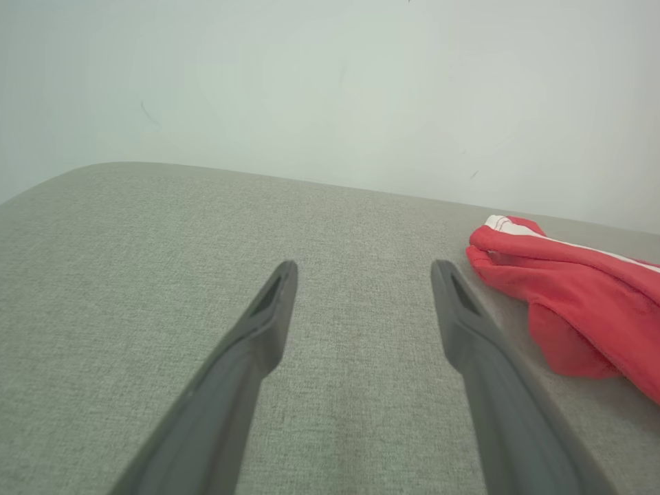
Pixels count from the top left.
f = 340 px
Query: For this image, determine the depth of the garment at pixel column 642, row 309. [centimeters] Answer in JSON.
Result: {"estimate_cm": 19.0}
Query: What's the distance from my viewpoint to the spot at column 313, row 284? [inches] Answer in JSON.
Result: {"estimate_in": 10.2}
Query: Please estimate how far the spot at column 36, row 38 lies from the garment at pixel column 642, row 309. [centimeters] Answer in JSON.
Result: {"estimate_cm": 83.0}
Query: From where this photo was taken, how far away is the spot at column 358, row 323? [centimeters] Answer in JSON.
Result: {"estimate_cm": 23.0}
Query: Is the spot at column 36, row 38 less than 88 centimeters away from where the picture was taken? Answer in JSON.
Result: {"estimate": true}
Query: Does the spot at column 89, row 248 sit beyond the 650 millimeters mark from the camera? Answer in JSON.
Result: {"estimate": false}
